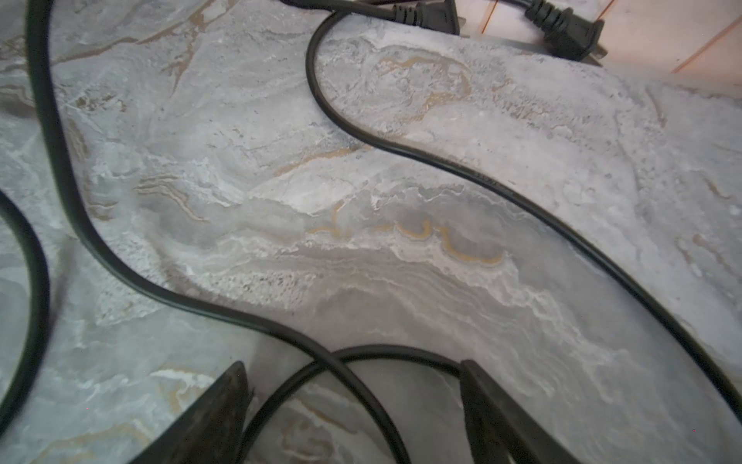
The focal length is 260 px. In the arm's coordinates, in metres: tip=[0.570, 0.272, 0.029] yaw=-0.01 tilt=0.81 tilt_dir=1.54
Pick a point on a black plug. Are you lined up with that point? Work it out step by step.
Black plug: pixel (434, 16)
Where the gripper would land, going straight down: (357, 374)
Gap right in the picture ≈ 0.047 m
Gap up in the picture ≈ 0.185 m
Picture right, in the arm's axes = (cos(yaw), sin(yaw)) = (cos(-0.01), sin(-0.01)) = (1.000, -0.010)
Picture up, in the arm's axes = (-sin(yaw), cos(yaw)) = (0.010, 1.000)
Move = gap right * picture right + gap up * picture up = 0.047 * (1.000, -0.010) + 0.185 * (0.010, 1.000) = (0.049, 0.185) m
Goal = tip + move = (0.570, 0.272) + (0.049, 0.185) = (0.619, 0.457) m
Length of the move = sqrt(0.049^2 + 0.185^2) = 0.191 m
Lined up (within 0.02 m)? 0.191 >= 0.02, so no
